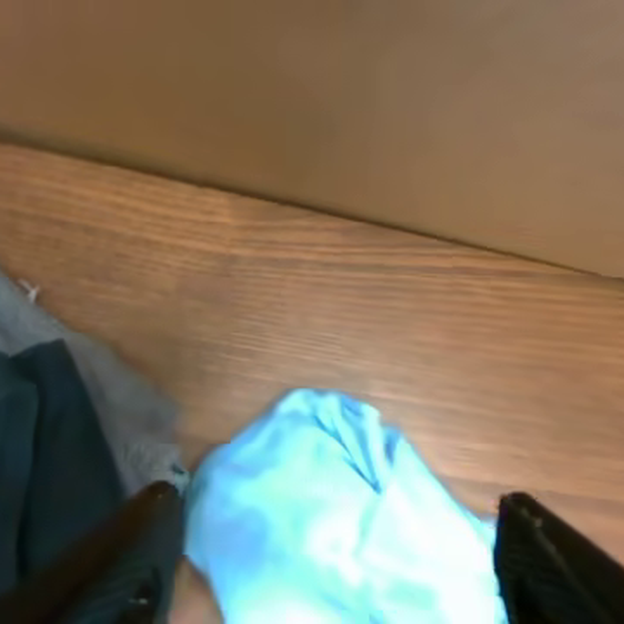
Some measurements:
> Is the blue cloth at (335, 538) less than 20 inches from where the fingers end? Reply YES or NO.
YES.
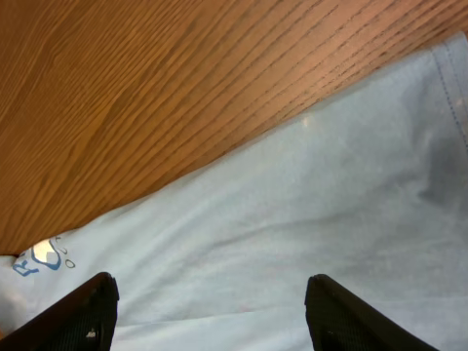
> Is the cloth at (362, 198) less than 8.6 inches from where the fingers end? Reply YES or NO.
YES.
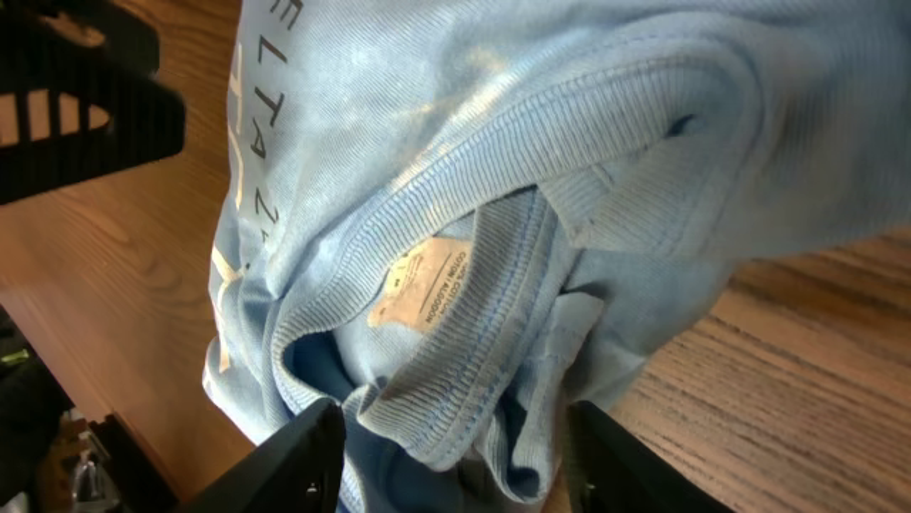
> Is the cloth at (646, 141) less than 6.1 inches from where the fingers end? Reply YES or NO.
YES.
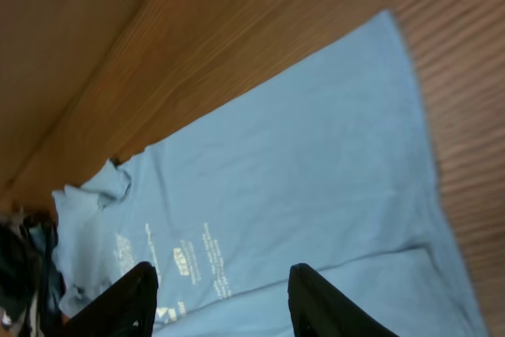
> Is the cloth at (292, 182) less than 7 inches from where the fingers end? Reply YES or NO.
NO.
